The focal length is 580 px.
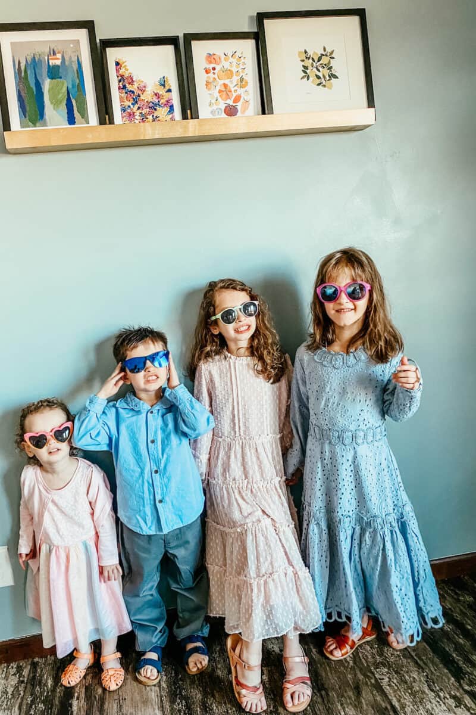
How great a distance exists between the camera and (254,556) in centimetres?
164

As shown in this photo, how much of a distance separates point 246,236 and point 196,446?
2.18ft

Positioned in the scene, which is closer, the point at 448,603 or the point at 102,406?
the point at 102,406

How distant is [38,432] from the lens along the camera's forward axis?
1641 millimetres

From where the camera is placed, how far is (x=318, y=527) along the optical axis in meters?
1.75

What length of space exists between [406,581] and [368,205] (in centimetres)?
115

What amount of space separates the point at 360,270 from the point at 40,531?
3.99 feet

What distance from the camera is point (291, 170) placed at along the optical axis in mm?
1777

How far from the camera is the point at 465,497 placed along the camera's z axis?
2.05 m

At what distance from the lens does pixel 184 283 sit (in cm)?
179

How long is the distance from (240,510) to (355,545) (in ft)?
1.20

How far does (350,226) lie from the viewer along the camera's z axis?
183 centimetres

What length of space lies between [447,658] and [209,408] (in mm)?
1031

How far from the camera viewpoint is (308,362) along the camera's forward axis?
1732 millimetres

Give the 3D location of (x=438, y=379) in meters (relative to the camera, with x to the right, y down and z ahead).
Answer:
(0.68, 0.08, 1.96)

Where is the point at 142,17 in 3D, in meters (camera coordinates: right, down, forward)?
(-0.27, -0.96, 1.64)

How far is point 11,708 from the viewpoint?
5.56 ft

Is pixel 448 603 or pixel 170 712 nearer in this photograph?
pixel 170 712

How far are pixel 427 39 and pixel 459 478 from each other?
1432mm

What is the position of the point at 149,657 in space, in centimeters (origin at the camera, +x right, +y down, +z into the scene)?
(-27, 92, 178)
